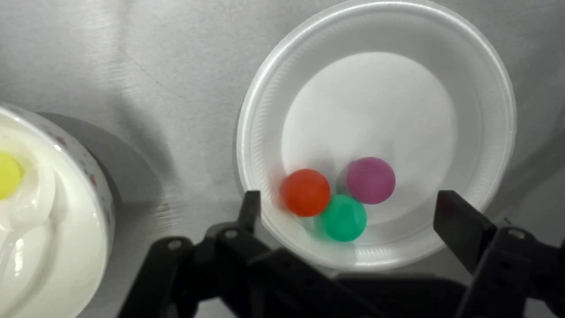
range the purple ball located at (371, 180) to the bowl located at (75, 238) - 24.8 centimeters
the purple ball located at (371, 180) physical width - 3.9 centimeters
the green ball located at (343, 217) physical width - 3.5 centimeters
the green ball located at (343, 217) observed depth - 25.6 centimeters
